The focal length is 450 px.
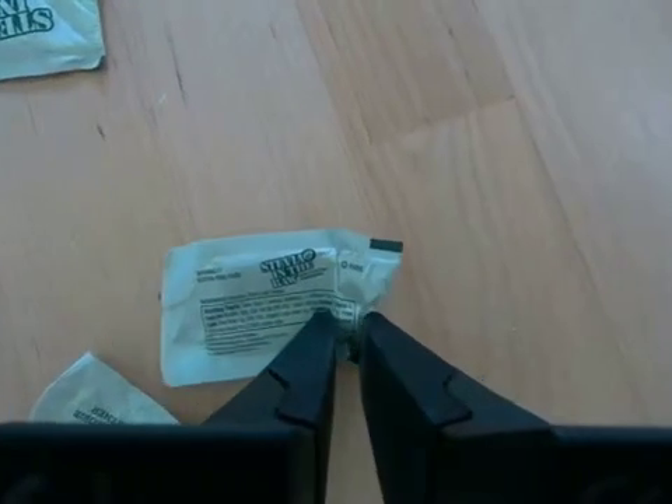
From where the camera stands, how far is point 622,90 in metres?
0.12

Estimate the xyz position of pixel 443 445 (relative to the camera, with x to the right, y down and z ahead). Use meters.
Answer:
(0.014, 0.026, 0.061)

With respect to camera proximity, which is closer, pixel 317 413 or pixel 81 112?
pixel 317 413

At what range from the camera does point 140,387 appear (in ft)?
0.33

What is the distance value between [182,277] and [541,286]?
0.08 metres

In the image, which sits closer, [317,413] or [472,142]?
[317,413]

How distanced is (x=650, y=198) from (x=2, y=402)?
165 mm

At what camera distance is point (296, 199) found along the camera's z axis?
0.11 metres

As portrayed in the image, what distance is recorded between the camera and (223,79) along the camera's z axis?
4.53 inches

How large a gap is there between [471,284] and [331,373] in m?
0.05

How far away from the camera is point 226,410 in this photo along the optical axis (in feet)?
0.20

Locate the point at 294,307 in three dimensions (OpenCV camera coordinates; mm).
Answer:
(-9, 12, 98)

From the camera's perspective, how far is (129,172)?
0.11 m

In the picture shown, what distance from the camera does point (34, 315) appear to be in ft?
0.35

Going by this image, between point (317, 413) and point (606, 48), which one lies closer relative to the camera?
point (317, 413)

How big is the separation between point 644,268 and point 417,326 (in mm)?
56

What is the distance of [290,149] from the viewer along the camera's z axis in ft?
0.37

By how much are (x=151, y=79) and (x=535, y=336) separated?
115mm

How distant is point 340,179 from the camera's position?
0.11m

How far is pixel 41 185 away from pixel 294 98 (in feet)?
0.22

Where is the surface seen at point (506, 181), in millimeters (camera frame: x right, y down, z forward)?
(42, -17, 114)
